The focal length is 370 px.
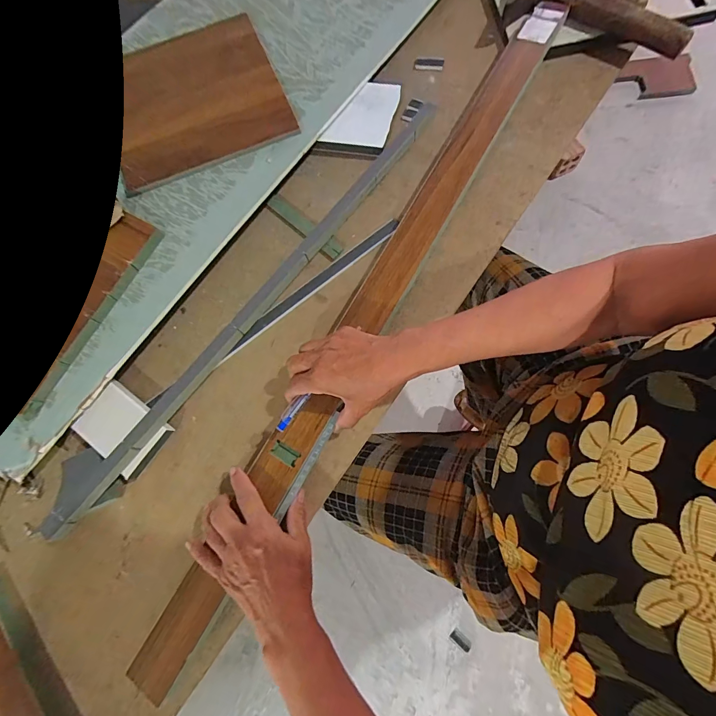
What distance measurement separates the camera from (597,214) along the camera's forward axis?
3.426 feet

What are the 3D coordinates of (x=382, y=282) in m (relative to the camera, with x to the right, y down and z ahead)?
(0.030, -0.090, 0.443)

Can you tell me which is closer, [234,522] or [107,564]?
[234,522]

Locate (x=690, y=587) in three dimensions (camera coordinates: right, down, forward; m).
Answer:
(0.158, 0.110, 0.169)

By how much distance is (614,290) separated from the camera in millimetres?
307

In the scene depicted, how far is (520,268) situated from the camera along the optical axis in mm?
508

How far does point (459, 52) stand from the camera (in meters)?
0.543

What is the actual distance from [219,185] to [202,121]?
0.106m

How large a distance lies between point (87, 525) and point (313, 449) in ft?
0.930

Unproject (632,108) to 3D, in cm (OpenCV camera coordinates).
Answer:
(81.9, -73.9, 108.4)

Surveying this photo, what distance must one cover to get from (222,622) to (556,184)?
1.263 metres

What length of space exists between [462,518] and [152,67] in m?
0.728

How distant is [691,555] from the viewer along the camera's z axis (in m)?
0.173

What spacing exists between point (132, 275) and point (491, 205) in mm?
460

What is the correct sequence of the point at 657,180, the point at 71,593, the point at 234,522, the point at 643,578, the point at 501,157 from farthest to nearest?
the point at 657,180 → the point at 501,157 → the point at 71,593 → the point at 234,522 → the point at 643,578

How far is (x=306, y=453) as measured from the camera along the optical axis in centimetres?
39.9

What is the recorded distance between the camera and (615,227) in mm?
1031

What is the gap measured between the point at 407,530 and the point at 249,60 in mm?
657

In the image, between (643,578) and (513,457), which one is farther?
(513,457)

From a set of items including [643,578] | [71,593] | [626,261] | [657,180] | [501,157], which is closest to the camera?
[643,578]

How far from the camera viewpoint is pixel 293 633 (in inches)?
12.04

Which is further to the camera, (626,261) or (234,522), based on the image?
(234,522)

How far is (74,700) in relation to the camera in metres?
0.383
